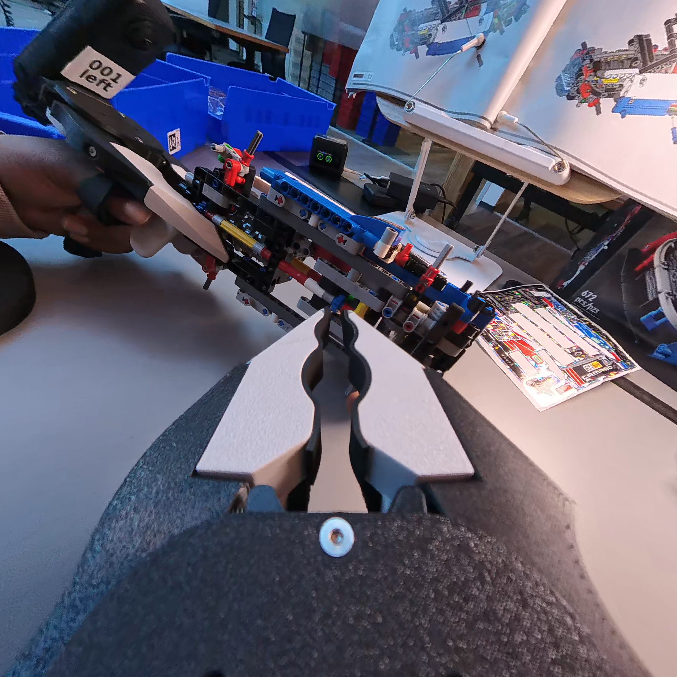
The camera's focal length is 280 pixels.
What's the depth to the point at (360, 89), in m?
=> roughly 0.409 m
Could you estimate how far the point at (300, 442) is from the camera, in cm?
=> roughly 7.0 cm
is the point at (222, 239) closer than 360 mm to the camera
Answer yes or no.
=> yes
